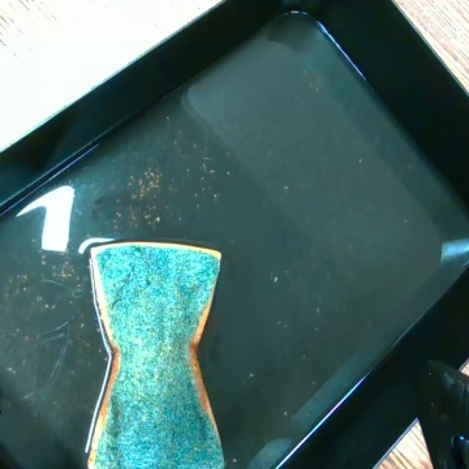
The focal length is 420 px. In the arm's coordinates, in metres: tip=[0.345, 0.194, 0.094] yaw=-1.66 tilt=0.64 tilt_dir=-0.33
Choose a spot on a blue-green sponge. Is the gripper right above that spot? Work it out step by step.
Blue-green sponge: at (155, 345)
Where the gripper would land: (173, 354)
Offset right in the picture ≈ -0.006 m
Offset up in the picture ≈ 0.002 m
Picture right, in the arm's axes = (cos(yaw), sin(yaw)) = (cos(-1.66), sin(-1.66)) = (-0.089, -0.996)
Picture up, in the arm's axes = (-sin(yaw), cos(yaw)) = (0.996, -0.089)
Move = offset right · picture right + offset up · picture up = -0.006 · (-0.089, -0.996) + 0.002 · (0.996, -0.089) = (0.003, 0.006) m
Goal = tip + move = (0.345, 0.194) + (0.003, 0.006) = (0.348, 0.200) m
Length of the move = √(0.003² + 0.006²) = 0.007 m
Lined up (within 0.02 m)? 0.007 < 0.02, so yes
